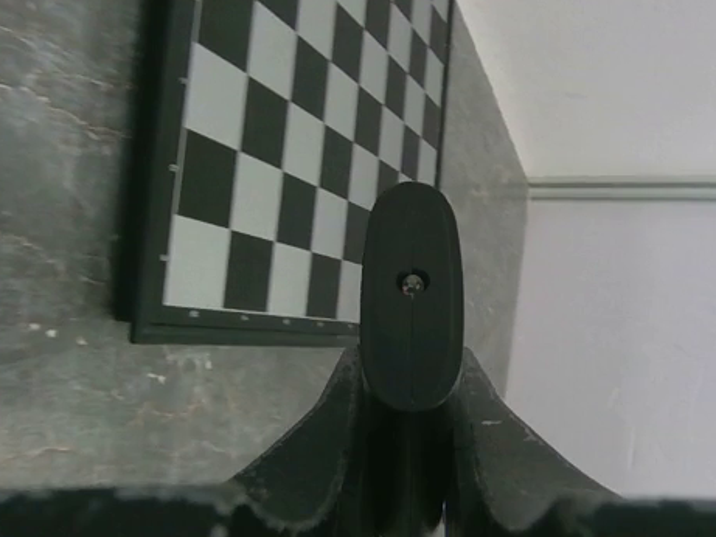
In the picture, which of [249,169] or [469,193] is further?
[469,193]

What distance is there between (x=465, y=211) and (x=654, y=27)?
261 millimetres

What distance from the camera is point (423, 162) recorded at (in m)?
0.51

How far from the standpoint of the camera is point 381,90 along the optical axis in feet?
1.44

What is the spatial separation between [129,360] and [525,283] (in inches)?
29.37

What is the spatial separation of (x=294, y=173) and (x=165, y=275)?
0.336 ft

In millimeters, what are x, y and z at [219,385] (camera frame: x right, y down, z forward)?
(-67, 57, 333)

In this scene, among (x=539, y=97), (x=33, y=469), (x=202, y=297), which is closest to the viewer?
(x=33, y=469)

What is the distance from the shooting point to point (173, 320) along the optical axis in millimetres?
273

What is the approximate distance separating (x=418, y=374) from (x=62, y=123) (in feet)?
0.67

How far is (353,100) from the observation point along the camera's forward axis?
40.2 cm

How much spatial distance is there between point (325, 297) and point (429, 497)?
276 millimetres

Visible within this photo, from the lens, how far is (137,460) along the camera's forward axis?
0.943ft

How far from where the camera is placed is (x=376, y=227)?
10.2 cm

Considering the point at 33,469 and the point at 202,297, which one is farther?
the point at 202,297

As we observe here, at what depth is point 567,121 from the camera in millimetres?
825

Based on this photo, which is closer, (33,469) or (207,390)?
(33,469)

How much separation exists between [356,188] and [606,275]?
2.009 ft

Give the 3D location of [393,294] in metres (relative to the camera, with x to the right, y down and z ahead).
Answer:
(0.005, 0.004, 0.099)

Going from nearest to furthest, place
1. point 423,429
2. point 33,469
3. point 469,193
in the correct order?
point 423,429, point 33,469, point 469,193

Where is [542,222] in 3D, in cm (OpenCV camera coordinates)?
(27.4, -6.8, 97.2)

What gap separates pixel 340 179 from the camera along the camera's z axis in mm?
393

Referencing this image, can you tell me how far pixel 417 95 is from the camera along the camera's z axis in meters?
0.49
